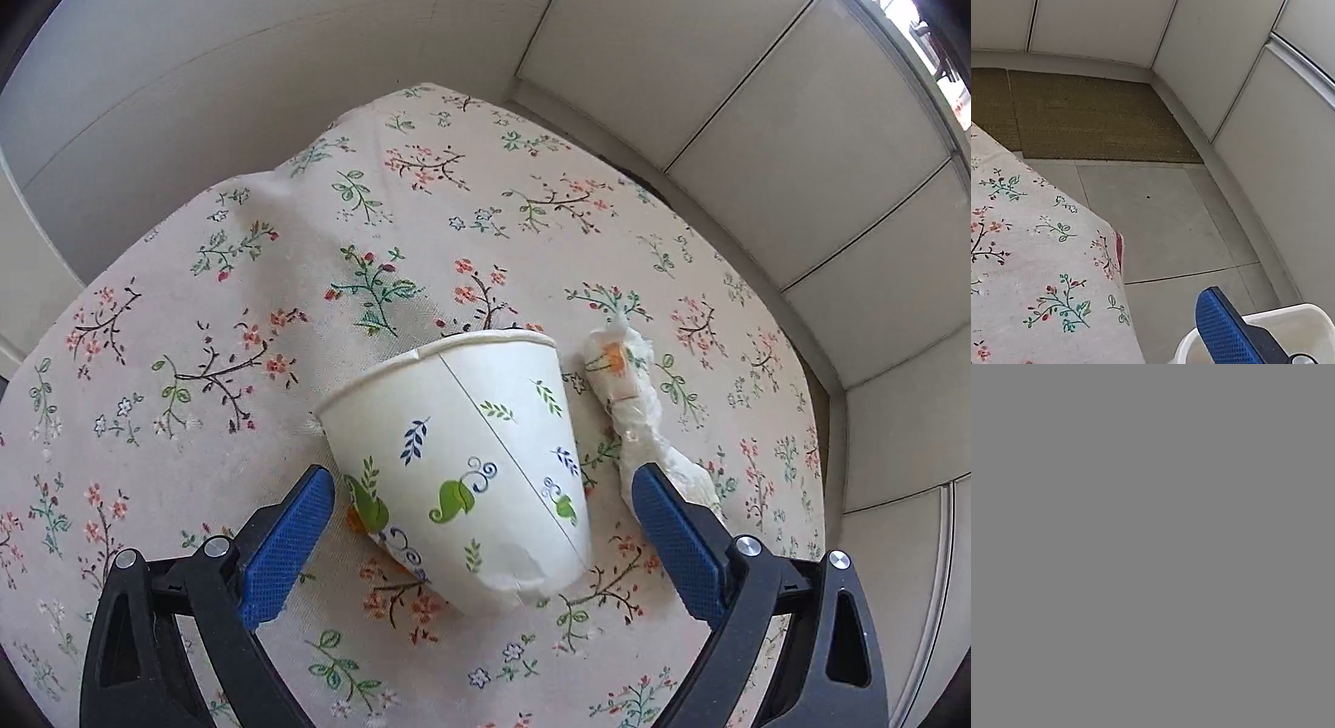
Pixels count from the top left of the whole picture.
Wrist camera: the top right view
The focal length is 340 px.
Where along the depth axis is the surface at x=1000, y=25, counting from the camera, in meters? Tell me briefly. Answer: Measured from the camera, the surface at x=1000, y=25 is 0.778 meters away.
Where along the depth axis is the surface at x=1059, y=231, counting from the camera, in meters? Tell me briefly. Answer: Measured from the camera, the surface at x=1059, y=231 is 0.281 meters away.
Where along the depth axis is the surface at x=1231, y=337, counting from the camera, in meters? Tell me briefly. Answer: Measured from the camera, the surface at x=1231, y=337 is 0.091 meters away.
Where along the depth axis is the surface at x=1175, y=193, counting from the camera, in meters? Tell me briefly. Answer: Measured from the camera, the surface at x=1175, y=193 is 0.807 meters away.
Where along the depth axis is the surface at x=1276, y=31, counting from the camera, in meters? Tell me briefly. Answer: Measured from the camera, the surface at x=1276, y=31 is 0.645 meters away.
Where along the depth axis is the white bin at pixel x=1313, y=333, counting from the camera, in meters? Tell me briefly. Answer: Measured from the camera, the white bin at pixel x=1313, y=333 is 0.342 meters away.
